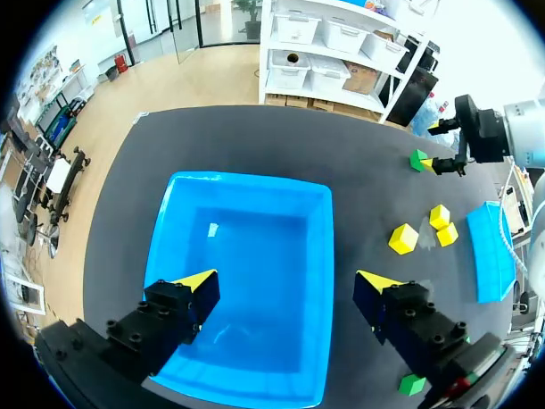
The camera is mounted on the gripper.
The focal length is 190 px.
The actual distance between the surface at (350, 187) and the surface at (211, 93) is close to 1.703m.
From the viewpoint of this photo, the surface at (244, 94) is 1.463m away.
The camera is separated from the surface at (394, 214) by 0.256m.
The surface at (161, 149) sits 0.285m from the camera.
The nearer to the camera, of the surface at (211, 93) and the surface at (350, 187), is the surface at (350, 187).
